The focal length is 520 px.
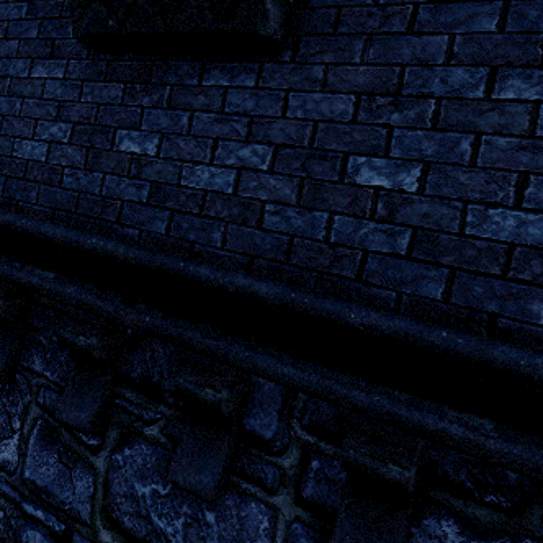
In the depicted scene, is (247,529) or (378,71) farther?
(247,529)

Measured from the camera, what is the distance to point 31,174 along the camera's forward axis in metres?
3.47

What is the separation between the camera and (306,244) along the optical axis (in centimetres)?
267

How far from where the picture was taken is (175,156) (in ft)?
9.82

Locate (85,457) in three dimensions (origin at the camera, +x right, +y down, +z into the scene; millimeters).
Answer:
(-1358, 1328, 3801)

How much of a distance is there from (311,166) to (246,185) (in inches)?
14.7

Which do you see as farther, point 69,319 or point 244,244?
point 69,319

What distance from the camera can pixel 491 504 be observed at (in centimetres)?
282

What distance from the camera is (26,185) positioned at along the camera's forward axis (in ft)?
11.4

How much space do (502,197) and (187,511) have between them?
8.59ft

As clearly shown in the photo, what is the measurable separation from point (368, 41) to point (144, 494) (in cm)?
311

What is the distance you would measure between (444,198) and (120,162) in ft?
6.20

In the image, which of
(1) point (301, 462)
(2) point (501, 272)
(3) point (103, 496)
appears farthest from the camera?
(3) point (103, 496)

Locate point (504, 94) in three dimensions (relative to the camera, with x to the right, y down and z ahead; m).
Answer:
(0.99, -0.78, 2.35)

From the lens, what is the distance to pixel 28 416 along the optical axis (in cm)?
404

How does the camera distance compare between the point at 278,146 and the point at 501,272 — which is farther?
the point at 278,146

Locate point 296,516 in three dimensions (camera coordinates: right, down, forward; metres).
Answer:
(0.11, 1.36, 3.19)

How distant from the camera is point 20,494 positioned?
4.04m

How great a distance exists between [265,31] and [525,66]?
3.81ft

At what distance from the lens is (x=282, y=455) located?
3.23 metres

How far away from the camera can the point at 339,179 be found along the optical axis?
103 inches

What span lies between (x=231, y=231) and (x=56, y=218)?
4.40ft

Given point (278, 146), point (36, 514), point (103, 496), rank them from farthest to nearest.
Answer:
point (36, 514)
point (103, 496)
point (278, 146)
